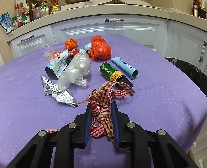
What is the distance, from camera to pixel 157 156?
49 millimetres

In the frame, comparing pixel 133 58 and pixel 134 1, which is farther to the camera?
pixel 134 1

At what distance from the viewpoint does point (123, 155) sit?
3.33 inches

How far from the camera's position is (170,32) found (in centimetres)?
55.0

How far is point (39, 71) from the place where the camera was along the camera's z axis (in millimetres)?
234

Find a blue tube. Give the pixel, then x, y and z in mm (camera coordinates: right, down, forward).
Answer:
[125, 67], at (41, -31, 190)

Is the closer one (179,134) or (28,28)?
(179,134)

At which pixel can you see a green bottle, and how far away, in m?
[113, 73], 0.166 m

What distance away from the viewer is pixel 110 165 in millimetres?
77

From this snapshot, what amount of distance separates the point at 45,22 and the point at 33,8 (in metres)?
0.235

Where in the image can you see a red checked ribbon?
(105, 100)

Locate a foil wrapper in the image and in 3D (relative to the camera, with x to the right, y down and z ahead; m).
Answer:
(57, 92), at (-0.071, 0.014, 0.147)

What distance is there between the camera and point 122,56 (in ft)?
0.826

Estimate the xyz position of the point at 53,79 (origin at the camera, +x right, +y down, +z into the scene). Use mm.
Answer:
(-107, -9, 199)

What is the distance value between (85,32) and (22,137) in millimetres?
614

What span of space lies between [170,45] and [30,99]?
84.3 centimetres

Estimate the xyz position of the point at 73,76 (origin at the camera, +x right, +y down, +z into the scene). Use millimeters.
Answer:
(-47, -12, 155)

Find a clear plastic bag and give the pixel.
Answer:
[77, 69]

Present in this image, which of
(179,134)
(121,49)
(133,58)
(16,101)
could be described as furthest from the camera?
(121,49)

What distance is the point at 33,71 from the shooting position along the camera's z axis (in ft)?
0.786

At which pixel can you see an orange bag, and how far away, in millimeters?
(100, 51), 221 millimeters

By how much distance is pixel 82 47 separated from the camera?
0.343 metres

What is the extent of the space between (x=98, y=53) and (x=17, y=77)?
25.3cm
